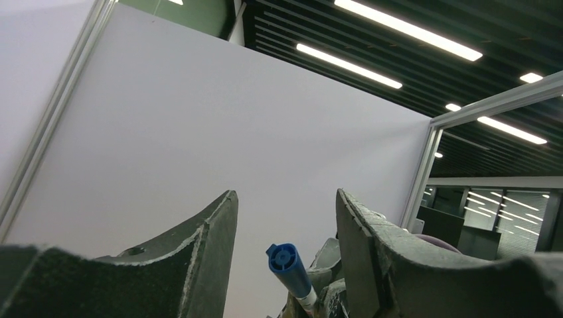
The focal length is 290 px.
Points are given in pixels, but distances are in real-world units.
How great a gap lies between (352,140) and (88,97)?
2.483 ft

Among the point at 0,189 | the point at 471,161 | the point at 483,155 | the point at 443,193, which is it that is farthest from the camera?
the point at 443,193

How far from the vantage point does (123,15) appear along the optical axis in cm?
82.2

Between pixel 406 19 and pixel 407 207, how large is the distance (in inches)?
70.11

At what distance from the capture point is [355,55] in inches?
109.34

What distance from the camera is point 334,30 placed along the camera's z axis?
249.7 cm

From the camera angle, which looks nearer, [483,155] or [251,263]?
[251,263]

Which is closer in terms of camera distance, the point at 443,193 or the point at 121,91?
the point at 121,91

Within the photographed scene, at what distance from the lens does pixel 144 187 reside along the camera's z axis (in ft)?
2.557

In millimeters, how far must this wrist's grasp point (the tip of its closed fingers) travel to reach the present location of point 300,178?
677

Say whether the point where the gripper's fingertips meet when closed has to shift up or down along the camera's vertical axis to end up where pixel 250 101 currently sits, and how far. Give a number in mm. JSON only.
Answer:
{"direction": "up", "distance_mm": 186}

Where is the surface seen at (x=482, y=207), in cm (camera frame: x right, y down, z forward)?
(326.5, 80.9, 471.4)

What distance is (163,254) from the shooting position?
0.222 ft

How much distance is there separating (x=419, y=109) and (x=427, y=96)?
0.310 meters

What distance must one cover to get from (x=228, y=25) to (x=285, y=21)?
0.547m

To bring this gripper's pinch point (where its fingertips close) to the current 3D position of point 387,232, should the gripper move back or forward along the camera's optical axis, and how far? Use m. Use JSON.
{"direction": "back", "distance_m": 0.061}

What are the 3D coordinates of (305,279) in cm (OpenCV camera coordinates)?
(0.8, 5.4, 12.8)

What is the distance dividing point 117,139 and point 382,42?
2.346 m

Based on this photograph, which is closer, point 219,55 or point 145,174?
point 145,174

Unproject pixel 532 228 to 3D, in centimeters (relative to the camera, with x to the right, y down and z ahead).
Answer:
(343.1, 97.4, 394.5)

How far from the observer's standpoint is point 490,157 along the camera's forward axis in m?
3.879

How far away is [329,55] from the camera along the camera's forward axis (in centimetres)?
283.9

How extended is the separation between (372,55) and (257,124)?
2224mm

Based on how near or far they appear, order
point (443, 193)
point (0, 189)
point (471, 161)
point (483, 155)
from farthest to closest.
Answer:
point (443, 193)
point (471, 161)
point (483, 155)
point (0, 189)

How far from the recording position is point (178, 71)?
0.819m

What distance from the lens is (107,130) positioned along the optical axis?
784 mm

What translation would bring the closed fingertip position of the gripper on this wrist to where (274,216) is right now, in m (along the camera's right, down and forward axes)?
(-0.033, 0.143, 0.657)
